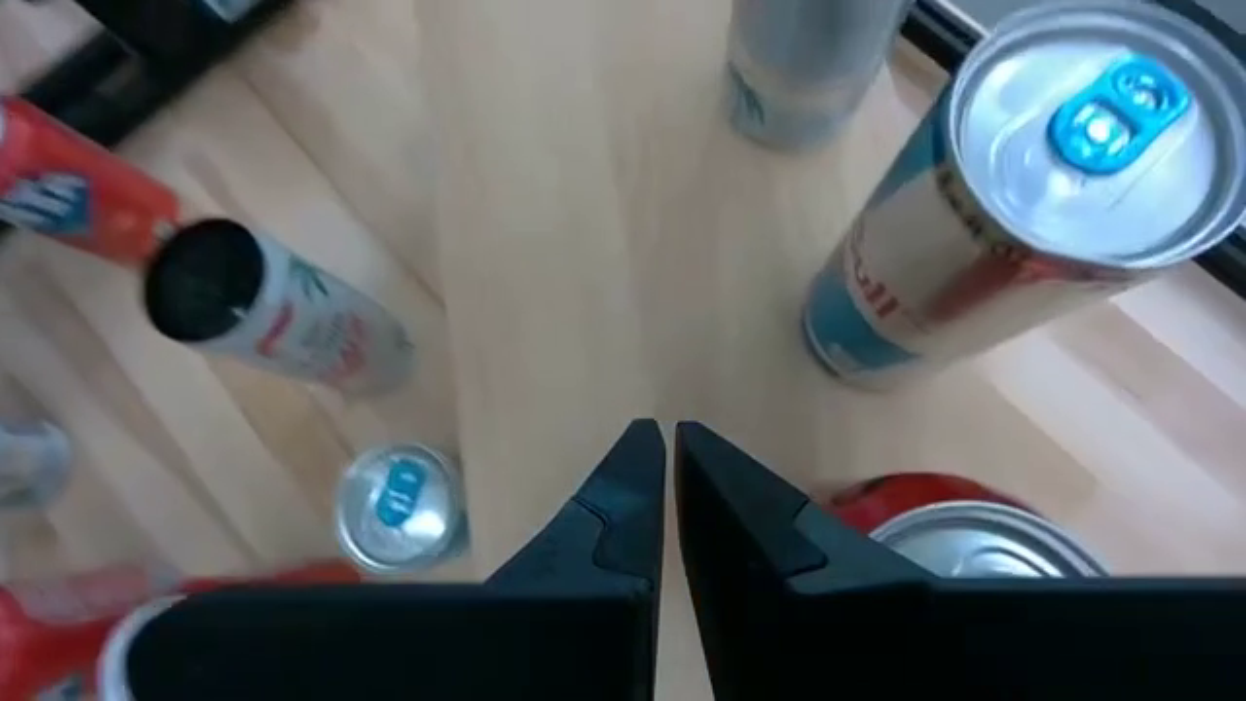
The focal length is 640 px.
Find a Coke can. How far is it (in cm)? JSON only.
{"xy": [36, 454], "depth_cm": 38.4}
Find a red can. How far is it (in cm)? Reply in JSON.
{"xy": [80, 195], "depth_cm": 36.6}
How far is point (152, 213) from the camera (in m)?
0.41
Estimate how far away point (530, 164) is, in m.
0.27
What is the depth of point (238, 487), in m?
0.40
